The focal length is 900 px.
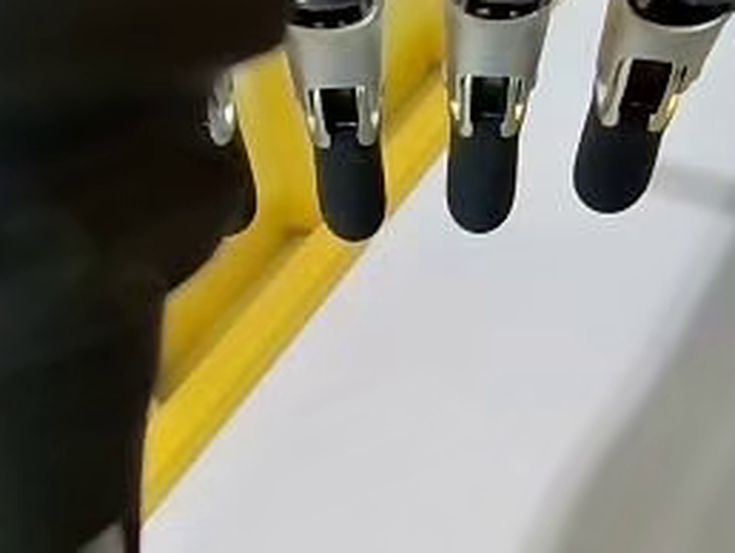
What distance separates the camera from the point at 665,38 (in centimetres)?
13.7

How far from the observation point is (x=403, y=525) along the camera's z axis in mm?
698

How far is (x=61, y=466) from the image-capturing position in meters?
0.063

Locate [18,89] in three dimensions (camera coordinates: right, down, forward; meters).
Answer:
(-0.019, -0.010, 0.053)

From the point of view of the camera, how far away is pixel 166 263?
0.063 metres

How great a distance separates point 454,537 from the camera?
2.233 feet

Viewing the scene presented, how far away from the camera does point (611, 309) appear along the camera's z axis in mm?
767

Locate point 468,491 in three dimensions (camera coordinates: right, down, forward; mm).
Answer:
(81, 173, 702)

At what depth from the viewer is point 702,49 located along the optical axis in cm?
14.1

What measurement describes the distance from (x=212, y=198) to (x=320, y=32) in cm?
10.8

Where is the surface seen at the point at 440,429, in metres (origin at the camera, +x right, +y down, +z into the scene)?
(0.061, 0.128, 0.743)

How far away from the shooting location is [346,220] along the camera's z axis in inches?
8.09

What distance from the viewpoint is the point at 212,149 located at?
0.213 ft

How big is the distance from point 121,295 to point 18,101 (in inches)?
0.53
